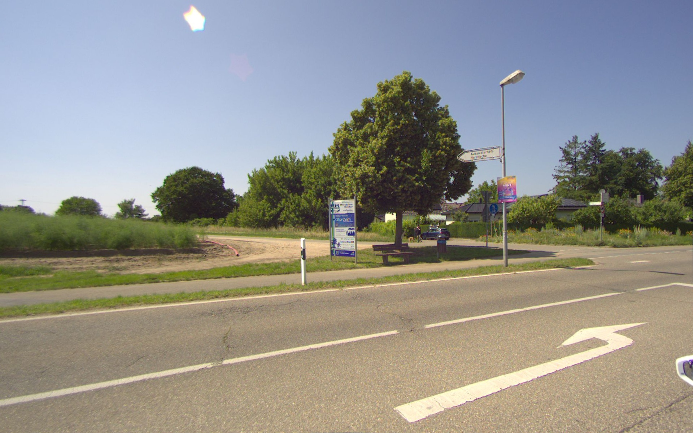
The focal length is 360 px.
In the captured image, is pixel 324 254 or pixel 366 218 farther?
pixel 366 218

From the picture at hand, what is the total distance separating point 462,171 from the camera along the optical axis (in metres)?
20.7

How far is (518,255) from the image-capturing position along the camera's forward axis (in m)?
16.5

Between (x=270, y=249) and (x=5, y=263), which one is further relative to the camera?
(x=270, y=249)

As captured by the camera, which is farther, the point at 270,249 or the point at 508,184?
the point at 270,249

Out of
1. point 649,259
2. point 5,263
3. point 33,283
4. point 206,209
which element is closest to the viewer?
point 33,283

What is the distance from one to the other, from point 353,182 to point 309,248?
18.2ft

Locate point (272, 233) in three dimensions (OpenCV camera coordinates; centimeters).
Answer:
(-706, 127, 3273)

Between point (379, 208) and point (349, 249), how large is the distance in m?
3.46

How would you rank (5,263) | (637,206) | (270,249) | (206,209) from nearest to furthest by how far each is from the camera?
(5,263) → (270,249) → (637,206) → (206,209)

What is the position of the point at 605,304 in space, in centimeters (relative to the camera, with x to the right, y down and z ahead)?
(463, 148, 641)

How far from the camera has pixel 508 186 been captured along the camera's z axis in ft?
39.7

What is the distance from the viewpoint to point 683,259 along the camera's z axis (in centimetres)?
1377

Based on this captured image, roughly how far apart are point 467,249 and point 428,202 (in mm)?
3493

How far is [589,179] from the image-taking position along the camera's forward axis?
71596mm

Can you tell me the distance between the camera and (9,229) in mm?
14805

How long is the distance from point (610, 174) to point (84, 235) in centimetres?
8315

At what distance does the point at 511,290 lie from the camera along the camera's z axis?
24.2 feet

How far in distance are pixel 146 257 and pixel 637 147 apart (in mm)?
95326

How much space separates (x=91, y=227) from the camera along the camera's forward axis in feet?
54.0

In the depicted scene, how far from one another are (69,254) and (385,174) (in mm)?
14042

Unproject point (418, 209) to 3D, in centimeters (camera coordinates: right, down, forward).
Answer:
(374, -52, 1914)

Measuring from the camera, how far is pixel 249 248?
66.5ft
